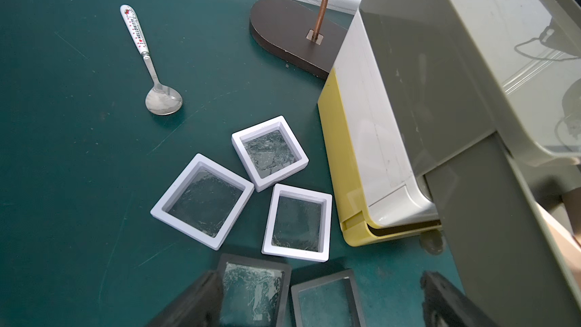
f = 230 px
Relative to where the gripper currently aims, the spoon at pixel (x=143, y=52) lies 220 millimeters left and 70 millimeters up.
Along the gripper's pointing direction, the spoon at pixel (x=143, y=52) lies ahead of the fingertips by 243 millimeters.
